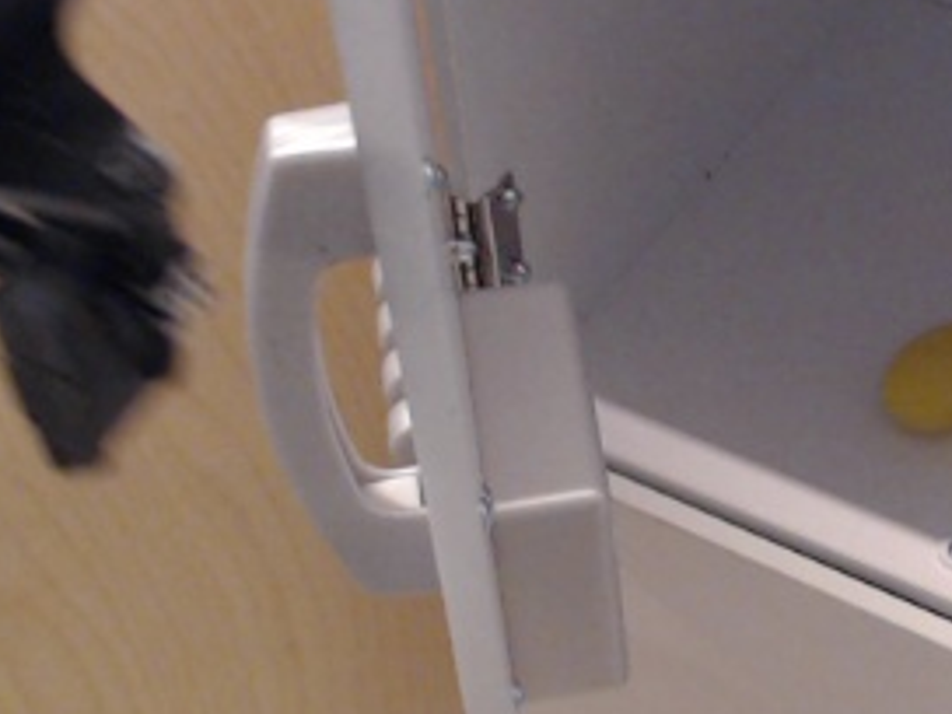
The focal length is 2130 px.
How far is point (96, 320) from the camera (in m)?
0.307
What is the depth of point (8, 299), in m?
0.299
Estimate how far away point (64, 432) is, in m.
0.326
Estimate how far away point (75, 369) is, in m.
0.308
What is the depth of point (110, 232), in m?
0.302
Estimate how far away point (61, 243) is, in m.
0.299
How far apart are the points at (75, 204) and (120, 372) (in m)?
0.055
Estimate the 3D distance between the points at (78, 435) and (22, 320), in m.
0.029
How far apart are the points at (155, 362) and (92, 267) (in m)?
0.046
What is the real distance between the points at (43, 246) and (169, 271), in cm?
1.8
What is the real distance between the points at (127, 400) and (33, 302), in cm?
4.7
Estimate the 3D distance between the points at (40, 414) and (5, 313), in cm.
2.7
